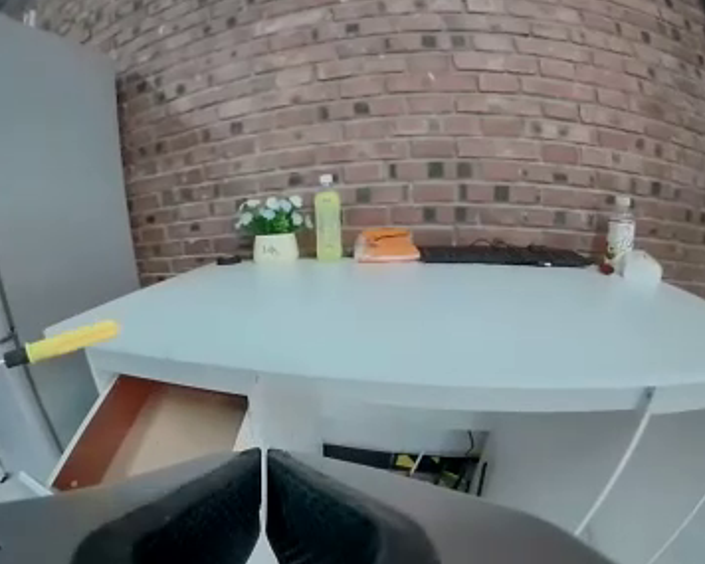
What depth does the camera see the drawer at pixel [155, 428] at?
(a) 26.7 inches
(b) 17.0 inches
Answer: b
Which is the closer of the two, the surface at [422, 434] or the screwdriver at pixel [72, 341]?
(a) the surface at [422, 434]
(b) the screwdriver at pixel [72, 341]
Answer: b
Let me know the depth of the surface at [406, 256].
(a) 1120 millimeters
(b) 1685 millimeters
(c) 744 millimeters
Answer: c
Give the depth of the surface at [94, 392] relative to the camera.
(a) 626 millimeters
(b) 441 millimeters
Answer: a
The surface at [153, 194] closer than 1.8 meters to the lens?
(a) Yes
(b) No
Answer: a
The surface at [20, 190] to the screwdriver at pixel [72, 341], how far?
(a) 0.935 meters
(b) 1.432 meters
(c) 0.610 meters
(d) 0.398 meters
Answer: c
